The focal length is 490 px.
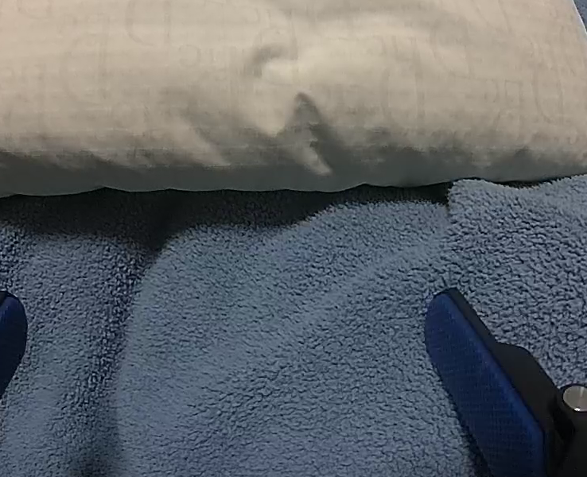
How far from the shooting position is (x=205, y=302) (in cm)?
16.0

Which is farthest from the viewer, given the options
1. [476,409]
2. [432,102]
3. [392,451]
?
[432,102]

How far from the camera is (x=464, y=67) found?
0.481 ft

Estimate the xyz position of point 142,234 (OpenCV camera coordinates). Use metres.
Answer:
(-0.054, -0.001, 0.172)

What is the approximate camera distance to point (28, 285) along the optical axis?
160 mm

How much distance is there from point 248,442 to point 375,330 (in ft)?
0.159

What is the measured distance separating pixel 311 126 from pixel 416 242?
0.165 ft

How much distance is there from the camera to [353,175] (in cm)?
15.6

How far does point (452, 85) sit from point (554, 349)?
0.087 meters

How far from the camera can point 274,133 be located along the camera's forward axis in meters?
0.144

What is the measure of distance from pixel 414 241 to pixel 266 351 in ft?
0.190

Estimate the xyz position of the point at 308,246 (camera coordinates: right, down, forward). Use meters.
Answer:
(0.005, 0.003, 0.161)

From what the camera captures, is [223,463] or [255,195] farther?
[255,195]

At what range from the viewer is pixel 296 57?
0.462ft

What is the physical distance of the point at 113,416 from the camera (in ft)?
0.493

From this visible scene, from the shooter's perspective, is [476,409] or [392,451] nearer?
[476,409]

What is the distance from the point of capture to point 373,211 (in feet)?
0.539

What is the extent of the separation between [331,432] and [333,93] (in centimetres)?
9.7

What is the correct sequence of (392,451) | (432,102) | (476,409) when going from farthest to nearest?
(432,102)
(392,451)
(476,409)

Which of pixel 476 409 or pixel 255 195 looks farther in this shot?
pixel 255 195

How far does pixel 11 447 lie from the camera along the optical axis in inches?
5.65

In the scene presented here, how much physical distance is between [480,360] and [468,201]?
0.075m

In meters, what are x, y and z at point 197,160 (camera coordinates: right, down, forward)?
(-0.029, -0.024, 0.146)
